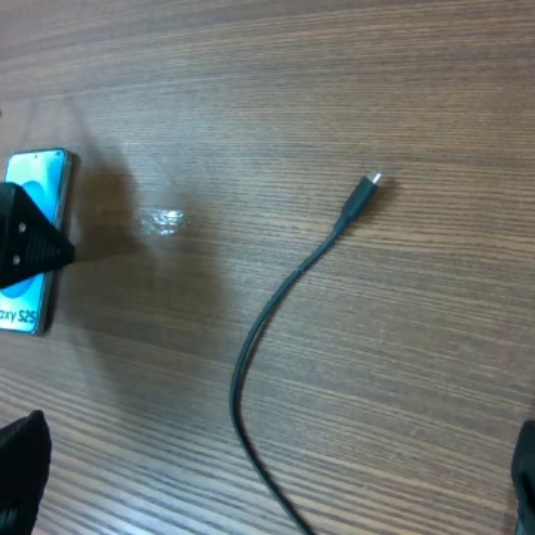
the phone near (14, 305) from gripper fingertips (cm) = 33.6
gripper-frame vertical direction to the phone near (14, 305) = down
